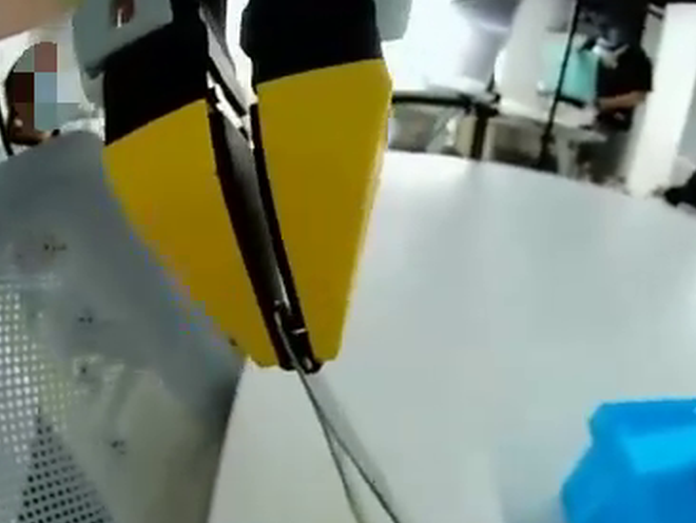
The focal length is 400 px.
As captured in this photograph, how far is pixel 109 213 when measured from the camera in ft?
0.547

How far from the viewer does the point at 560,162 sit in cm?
202.8

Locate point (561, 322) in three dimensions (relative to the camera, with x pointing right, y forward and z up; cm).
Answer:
(15.6, 26.3, -3.9)

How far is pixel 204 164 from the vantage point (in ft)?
0.198

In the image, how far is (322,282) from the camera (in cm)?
6.0

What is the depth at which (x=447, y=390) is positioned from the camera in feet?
0.670

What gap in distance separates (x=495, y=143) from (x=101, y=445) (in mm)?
2761

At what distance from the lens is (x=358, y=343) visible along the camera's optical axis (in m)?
0.239

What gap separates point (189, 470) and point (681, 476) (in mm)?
257

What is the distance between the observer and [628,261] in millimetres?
375

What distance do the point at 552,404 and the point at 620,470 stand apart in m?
0.093

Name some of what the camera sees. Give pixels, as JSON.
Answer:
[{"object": "thin metal tweezers", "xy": [348, 447]}]

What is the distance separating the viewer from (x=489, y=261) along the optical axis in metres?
0.341

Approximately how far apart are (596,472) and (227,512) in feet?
0.504

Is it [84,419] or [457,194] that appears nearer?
[84,419]

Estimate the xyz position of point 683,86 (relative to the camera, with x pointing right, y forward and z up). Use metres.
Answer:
(2.625, 2.297, 1.736)

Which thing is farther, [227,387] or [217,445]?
[227,387]

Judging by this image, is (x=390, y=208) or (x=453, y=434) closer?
(x=453, y=434)
